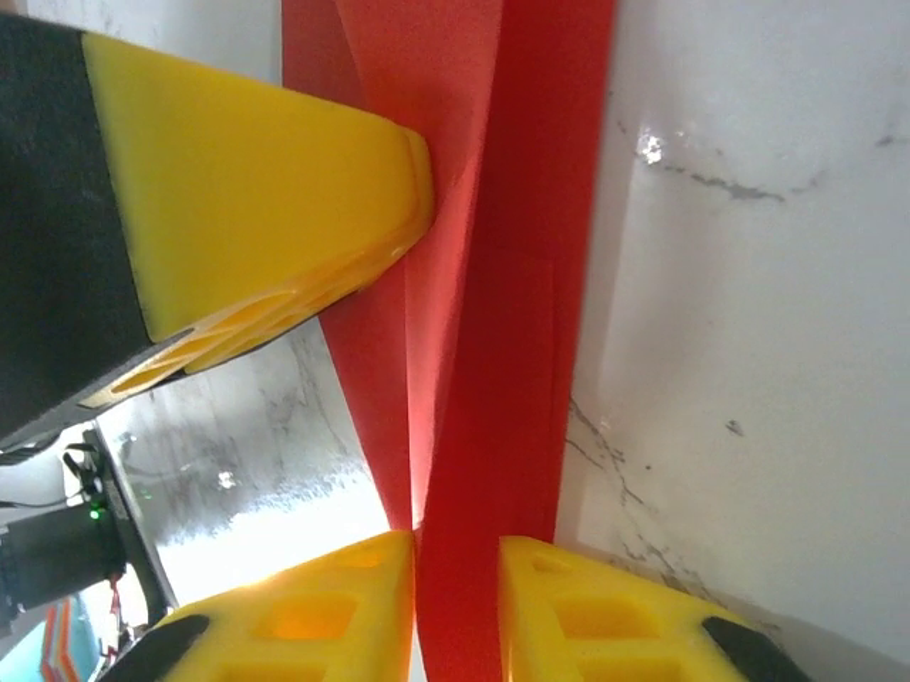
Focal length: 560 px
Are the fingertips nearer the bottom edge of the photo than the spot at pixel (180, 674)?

No.

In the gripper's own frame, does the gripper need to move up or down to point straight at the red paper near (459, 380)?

It's up in the gripper's frame.

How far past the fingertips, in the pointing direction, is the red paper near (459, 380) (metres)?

0.014 m from the fingertips.

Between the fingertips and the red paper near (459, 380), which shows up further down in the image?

In the image, the fingertips appear further down.

